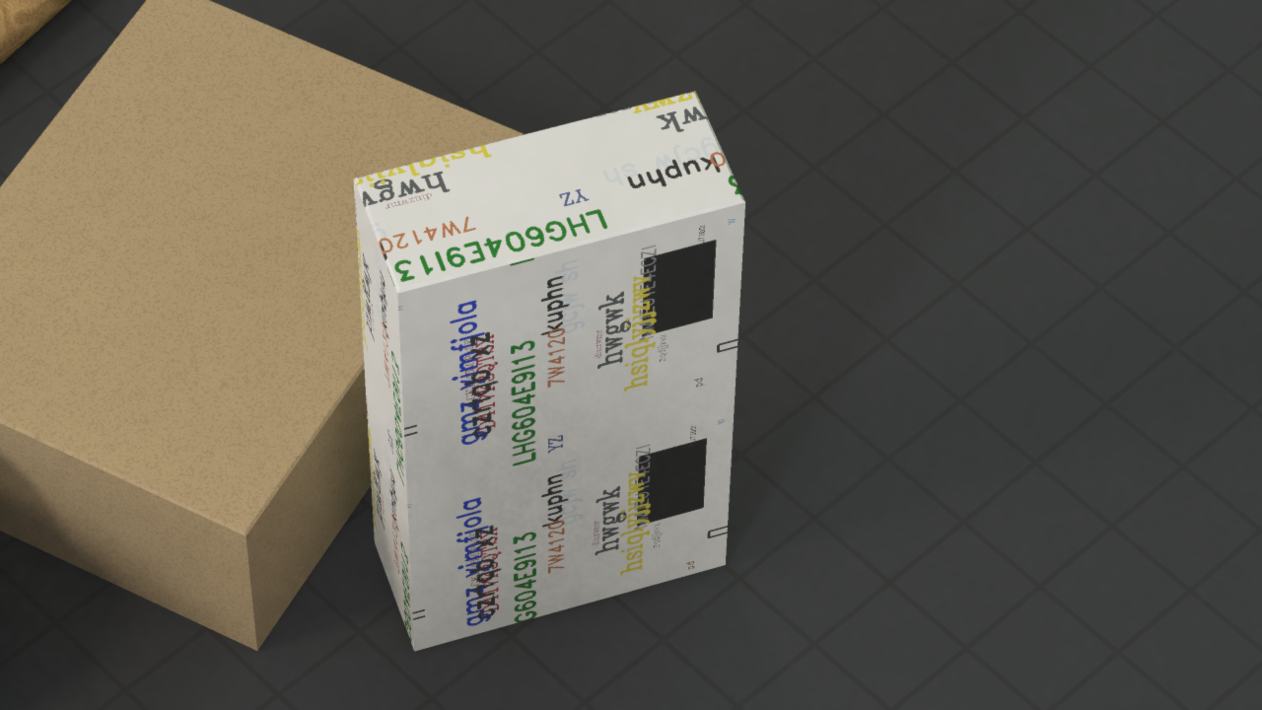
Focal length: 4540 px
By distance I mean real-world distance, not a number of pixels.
dist the spot at pixel <560, 270> to the spot at pixel <490, 181> ... 0.1ft
camera range to the box located at <550, 366> ... 4.0ft
depth at the spot at pixel <560, 270> ... 3.9ft
camera-to-spot at pixel <263, 40> distance ... 4.5ft
distance the spot at pixel <606, 395> to the box located at <550, 366> ... 0.1ft
the spot at pixel <490, 181> depth estimate ... 3.9ft
